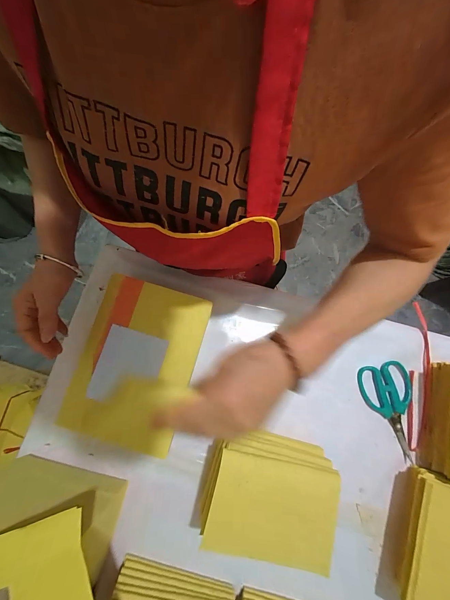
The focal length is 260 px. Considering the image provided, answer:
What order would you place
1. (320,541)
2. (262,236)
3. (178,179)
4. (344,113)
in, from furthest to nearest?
(320,541) → (262,236) → (178,179) → (344,113)

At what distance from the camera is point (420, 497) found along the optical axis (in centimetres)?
36.5

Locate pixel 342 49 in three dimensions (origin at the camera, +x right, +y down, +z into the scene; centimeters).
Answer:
(5.9, -12.7, 13.0)

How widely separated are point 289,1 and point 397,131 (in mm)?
93

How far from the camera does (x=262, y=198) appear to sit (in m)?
0.198

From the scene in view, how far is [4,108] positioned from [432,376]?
27.35 inches

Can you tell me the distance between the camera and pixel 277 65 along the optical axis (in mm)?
135

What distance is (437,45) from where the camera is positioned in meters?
0.122

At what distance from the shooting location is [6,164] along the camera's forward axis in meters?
1.033

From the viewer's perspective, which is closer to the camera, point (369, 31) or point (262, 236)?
point (369, 31)

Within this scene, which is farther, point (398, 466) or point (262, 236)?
point (398, 466)

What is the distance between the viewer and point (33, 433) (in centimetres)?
39.8

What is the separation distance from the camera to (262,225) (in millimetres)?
222

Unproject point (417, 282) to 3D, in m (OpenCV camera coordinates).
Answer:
(0.193, -0.018, 0.260)

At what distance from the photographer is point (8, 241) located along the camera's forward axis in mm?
1364

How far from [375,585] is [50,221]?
68.5 centimetres

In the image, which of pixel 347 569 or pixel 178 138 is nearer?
pixel 178 138

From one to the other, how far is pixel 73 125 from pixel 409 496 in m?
0.622

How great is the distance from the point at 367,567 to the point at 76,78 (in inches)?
25.96

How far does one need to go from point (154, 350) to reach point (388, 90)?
0.355 metres

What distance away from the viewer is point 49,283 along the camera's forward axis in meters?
0.313

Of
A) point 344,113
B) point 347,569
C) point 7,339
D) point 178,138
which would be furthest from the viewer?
point 7,339

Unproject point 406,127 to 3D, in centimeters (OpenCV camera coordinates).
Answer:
(10.9, -10.4, 15.5)
